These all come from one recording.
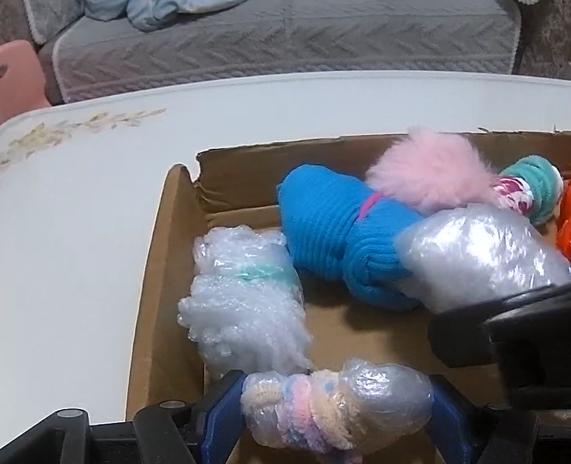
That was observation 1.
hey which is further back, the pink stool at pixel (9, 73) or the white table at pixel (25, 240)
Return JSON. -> {"result": "pink stool"}
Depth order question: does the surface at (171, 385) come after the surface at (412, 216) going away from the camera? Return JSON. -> {"result": false}
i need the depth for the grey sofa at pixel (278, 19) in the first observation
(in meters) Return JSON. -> {"result_m": 1.029}
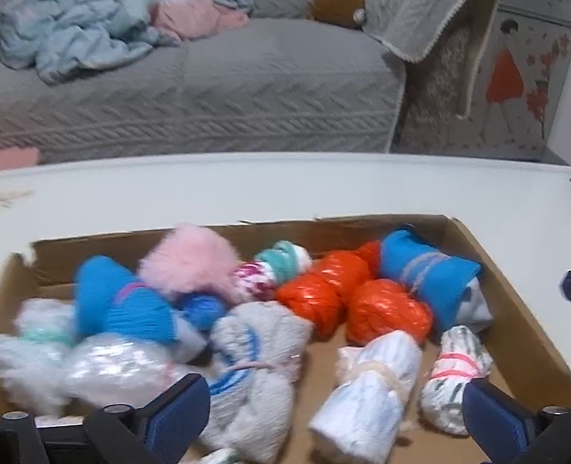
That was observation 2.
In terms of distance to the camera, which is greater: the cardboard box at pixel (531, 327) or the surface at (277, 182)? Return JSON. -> {"result": "surface at (277, 182)"}
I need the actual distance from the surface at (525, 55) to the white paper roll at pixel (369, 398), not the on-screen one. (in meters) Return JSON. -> {"result_m": 1.568}
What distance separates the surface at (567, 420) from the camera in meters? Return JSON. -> {"result_m": 0.089}
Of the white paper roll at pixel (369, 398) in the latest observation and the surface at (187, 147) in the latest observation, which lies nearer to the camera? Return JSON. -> {"result": "white paper roll at pixel (369, 398) in the latest observation"}
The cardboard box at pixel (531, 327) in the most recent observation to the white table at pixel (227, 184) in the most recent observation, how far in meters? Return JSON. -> {"result_m": 0.315}
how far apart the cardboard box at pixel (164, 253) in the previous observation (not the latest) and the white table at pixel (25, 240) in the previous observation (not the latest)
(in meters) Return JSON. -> {"result_m": 0.170}
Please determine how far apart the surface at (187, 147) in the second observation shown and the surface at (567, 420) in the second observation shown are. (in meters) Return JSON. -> {"result_m": 1.166}
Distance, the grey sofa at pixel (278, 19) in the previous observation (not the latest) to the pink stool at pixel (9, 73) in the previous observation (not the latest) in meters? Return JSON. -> {"result_m": 0.625}
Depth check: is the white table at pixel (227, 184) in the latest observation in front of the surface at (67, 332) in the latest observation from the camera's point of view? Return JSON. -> {"result": false}
